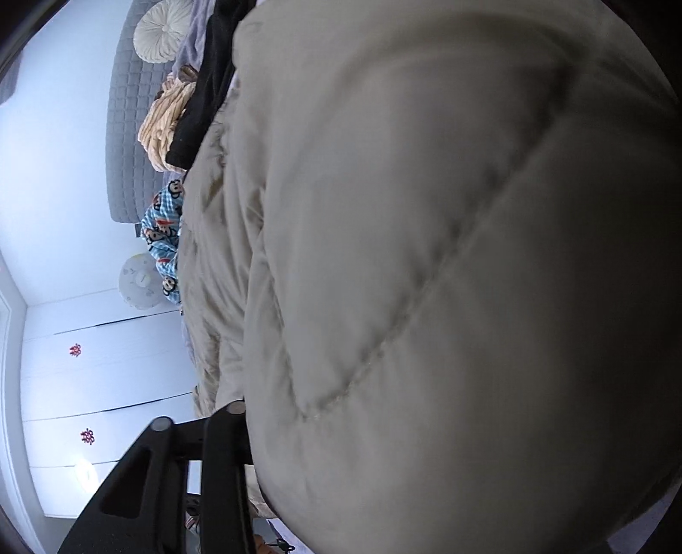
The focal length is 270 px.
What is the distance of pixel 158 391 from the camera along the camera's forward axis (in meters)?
1.445

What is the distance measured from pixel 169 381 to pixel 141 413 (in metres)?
0.351

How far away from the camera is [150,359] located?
5.143ft

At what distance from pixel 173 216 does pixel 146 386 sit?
60.48 inches

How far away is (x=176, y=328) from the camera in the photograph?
186.3 centimetres

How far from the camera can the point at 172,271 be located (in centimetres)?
62.5

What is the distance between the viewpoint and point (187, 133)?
0.376 meters

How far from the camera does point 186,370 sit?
167.7 cm

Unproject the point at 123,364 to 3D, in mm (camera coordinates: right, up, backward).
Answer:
(-1634, -634, -1404)

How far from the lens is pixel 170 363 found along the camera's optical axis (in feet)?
5.382

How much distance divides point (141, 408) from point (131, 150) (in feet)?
5.499

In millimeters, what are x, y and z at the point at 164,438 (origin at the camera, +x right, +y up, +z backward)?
(-54, -49, -56)

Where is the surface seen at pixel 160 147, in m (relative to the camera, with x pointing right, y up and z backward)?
(-0.604, 0.449, -0.663)

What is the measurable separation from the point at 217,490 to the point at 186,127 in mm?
552

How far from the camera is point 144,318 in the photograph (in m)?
1.750

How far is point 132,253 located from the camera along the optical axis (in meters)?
1.655
